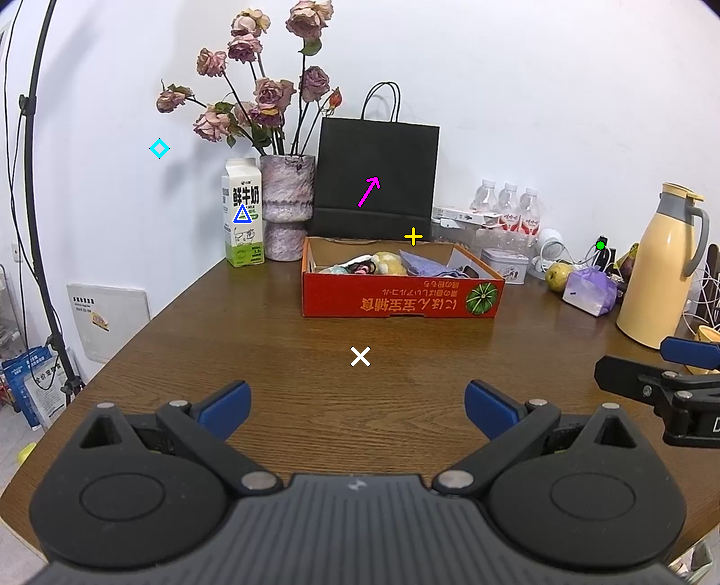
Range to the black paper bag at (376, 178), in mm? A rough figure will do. 674
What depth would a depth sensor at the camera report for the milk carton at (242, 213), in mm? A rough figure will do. 660
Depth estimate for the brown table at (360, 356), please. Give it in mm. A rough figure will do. 418
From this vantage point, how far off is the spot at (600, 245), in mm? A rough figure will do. 769
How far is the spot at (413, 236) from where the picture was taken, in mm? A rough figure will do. 713
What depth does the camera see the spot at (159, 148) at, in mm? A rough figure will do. 745
